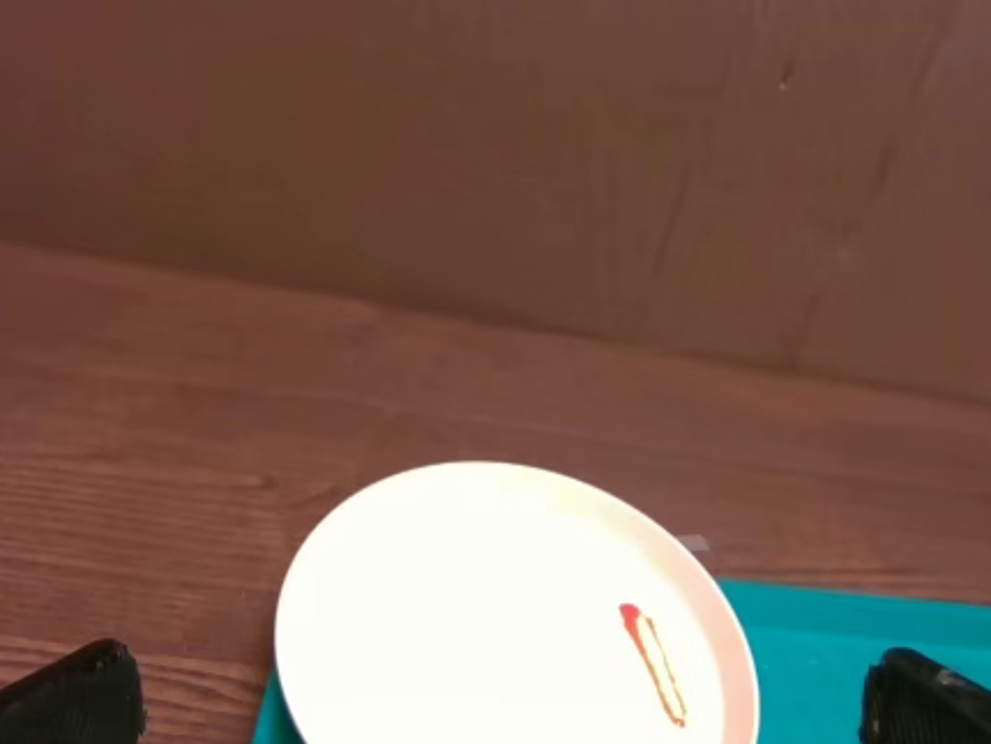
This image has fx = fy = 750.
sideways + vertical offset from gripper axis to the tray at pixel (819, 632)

153mm right / 181mm down.

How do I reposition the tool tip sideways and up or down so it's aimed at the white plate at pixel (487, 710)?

6mm left / 149mm down.

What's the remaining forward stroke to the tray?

208mm.

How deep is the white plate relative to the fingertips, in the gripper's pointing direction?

132mm.

